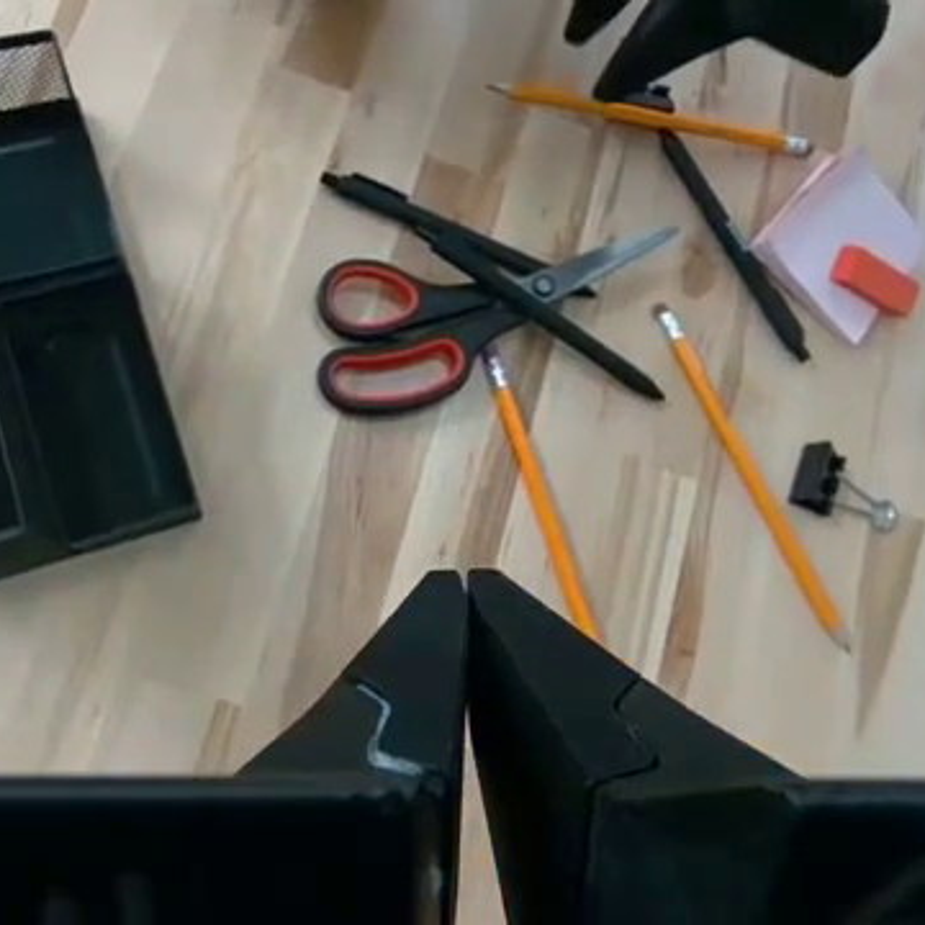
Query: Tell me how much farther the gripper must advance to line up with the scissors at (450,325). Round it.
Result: Approximately 30 cm.
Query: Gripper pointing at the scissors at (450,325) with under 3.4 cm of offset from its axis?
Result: Yes.
